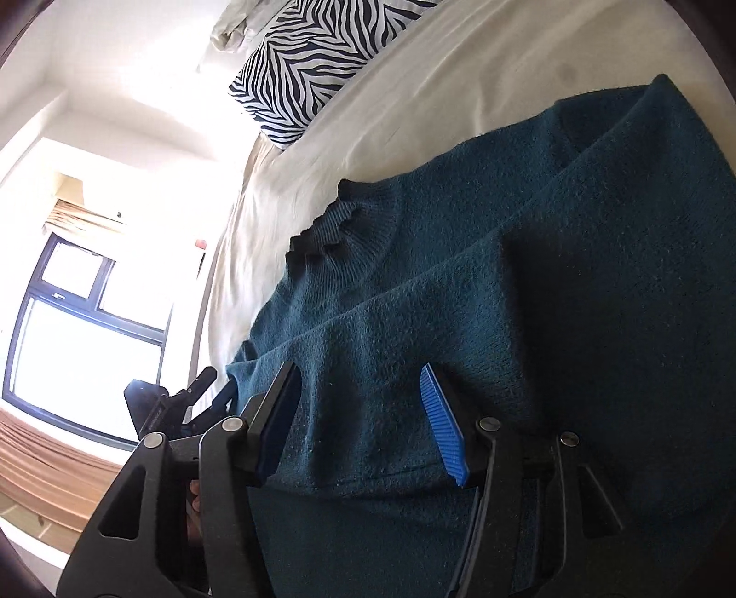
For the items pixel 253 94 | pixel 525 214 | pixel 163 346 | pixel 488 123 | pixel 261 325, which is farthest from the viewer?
pixel 163 346

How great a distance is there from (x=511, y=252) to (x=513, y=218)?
0.054 ft

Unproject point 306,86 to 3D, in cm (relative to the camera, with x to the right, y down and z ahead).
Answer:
(-11.8, -45.0, 47.4)

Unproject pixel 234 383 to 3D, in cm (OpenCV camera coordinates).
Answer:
(-17.0, 11.7, 34.1)

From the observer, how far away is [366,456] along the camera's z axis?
13.5 centimetres

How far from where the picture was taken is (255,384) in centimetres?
28.6

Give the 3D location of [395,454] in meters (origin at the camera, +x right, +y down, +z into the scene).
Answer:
(0.017, 0.078, 0.124)

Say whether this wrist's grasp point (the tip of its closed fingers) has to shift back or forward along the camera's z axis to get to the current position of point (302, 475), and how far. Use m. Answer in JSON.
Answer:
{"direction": "forward", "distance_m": 0.041}

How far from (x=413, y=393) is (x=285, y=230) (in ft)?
0.994

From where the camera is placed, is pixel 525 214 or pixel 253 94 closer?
pixel 525 214

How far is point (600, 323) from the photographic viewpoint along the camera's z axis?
71 mm

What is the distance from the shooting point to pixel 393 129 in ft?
0.727

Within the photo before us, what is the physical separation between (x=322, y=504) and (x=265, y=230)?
42.9 cm

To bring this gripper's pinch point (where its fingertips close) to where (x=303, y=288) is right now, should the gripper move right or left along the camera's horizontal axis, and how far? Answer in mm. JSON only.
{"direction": "left", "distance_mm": 54}

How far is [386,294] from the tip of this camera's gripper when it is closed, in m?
0.049

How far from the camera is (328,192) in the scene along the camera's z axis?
0.281 meters

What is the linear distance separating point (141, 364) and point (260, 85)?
248.5cm

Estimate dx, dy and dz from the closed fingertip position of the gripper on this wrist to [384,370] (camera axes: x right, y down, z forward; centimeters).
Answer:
(1.1, 0.1, 1.4)

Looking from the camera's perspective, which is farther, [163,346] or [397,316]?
[163,346]

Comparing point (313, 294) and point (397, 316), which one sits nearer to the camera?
point (397, 316)

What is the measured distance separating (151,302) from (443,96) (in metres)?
2.829

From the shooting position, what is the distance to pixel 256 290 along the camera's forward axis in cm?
39.8

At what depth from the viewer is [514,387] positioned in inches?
3.50

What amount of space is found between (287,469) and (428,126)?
0.956ft

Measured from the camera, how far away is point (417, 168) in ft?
0.547

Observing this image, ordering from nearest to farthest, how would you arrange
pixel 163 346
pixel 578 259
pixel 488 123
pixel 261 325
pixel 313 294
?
pixel 578 259 → pixel 488 123 → pixel 313 294 → pixel 261 325 → pixel 163 346

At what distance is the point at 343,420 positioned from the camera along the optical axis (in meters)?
0.157
